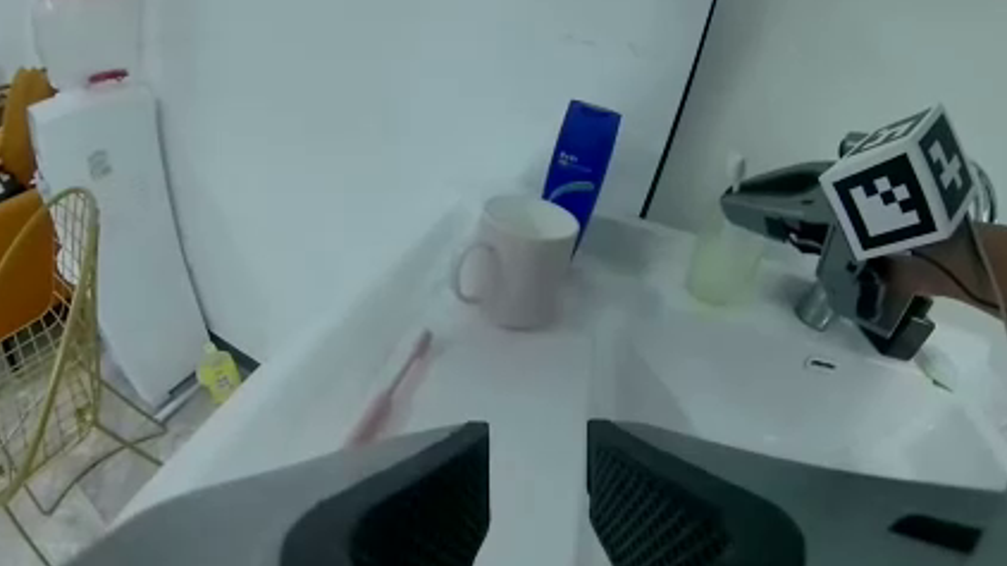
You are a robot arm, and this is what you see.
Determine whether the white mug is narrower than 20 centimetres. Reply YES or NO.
YES
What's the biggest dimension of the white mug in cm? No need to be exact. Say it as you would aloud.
twelve centimetres
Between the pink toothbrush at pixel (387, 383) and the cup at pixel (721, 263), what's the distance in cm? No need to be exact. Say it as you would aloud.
thirty-three centimetres
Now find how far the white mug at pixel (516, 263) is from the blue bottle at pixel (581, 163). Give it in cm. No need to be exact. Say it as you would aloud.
thirteen centimetres
